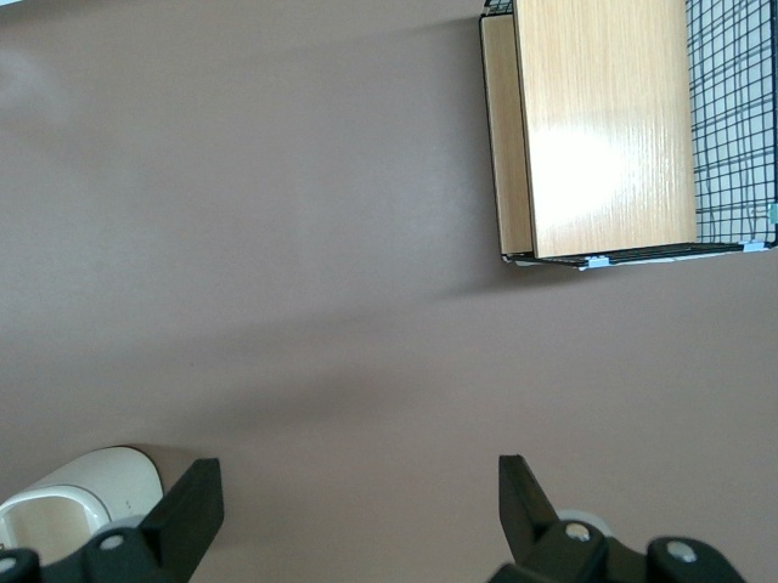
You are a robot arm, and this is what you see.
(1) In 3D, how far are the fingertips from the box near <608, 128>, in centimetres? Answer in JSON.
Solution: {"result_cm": 41}
